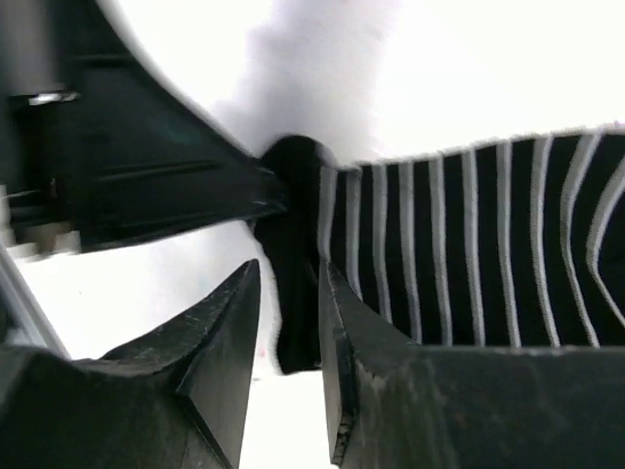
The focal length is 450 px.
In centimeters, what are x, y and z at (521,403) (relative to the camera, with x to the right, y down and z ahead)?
(1.5, 1.2, 3.2)

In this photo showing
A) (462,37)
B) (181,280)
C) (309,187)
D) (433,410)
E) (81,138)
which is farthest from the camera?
(181,280)

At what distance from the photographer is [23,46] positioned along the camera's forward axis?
117 millimetres

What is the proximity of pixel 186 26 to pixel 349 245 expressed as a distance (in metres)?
0.16

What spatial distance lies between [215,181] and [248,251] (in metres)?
0.06

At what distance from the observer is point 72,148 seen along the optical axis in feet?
0.44

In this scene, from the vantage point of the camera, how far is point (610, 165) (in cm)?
13.9

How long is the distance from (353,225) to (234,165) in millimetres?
54

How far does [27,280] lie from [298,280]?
0.871 ft

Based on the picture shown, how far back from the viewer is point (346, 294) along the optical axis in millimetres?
113

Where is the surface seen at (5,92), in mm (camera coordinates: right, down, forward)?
(-83, -38, 117)

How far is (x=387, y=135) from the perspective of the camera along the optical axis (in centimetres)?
18.1

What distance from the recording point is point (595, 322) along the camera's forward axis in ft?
0.46

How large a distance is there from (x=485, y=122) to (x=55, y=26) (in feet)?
0.46

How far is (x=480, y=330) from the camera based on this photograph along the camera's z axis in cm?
15.9

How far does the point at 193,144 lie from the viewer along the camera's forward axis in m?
0.16

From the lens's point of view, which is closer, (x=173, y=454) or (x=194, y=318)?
(x=173, y=454)

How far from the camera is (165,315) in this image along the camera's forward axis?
10.12 inches

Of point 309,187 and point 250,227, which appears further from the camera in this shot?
point 250,227

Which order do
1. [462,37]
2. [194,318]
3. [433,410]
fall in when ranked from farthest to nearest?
[462,37], [194,318], [433,410]

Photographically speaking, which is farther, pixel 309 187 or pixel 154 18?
pixel 154 18

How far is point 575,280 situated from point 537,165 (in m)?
0.04

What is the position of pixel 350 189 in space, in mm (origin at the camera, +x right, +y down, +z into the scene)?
(16, -19, 188)
